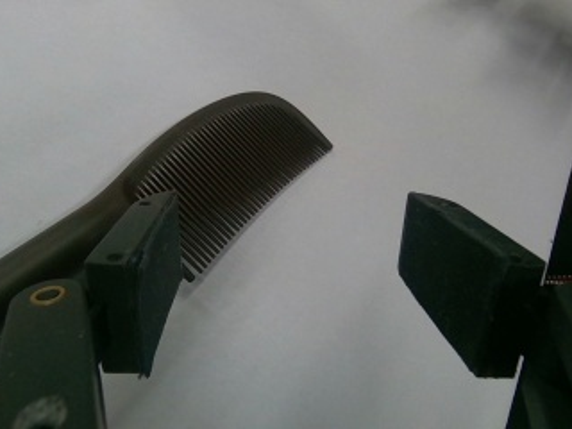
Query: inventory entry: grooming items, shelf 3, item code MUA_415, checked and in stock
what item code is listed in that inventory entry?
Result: the item code listed is MUA_415.
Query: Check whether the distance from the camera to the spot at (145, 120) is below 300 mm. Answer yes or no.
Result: yes
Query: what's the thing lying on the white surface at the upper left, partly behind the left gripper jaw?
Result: it's a dark comb with a handle.
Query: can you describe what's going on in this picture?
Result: two dark green gripper jaws are held open over a plain white surface. a dark comb with a handle lies on the left side, partly hidden by the left jaw. there's a blurry dark patch in the top right corner.
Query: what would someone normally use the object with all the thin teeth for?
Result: combing or detangling hair
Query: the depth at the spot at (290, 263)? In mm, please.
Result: Its depth is about 162 mm.
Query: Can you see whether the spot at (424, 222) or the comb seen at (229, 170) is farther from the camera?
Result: the comb seen at (229, 170)
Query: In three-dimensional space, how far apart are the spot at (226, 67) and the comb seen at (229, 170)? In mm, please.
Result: Around 69 mm.
